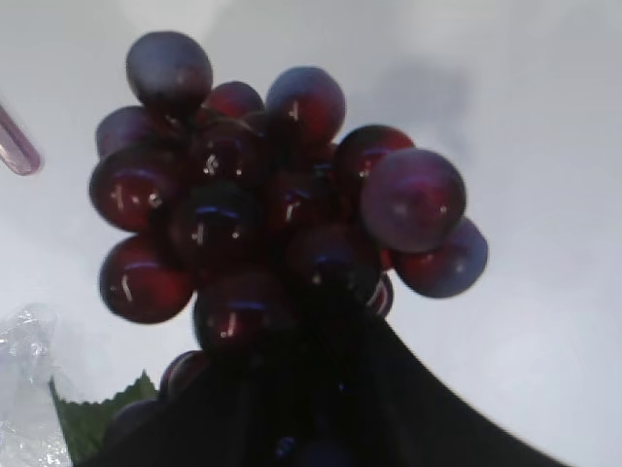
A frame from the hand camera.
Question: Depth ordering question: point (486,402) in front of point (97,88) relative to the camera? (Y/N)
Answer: N.

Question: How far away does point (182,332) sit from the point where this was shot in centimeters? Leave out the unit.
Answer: 27.4

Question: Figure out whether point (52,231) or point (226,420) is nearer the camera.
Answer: point (226,420)

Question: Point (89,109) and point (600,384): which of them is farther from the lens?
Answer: point (600,384)

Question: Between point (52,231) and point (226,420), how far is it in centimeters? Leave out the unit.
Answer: 23.1

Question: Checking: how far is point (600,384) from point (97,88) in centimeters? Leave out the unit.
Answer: 34.5

